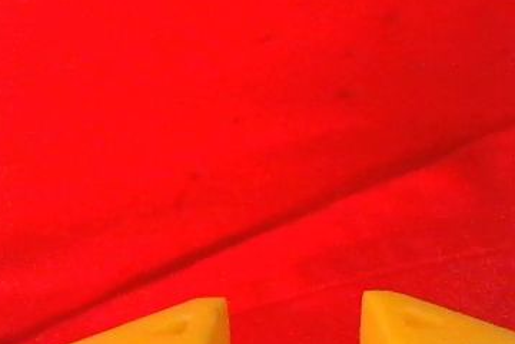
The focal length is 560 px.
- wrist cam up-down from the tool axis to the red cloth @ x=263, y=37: 2.1 cm up
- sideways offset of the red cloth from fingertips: 0.8 cm left
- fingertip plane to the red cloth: 8.7 cm
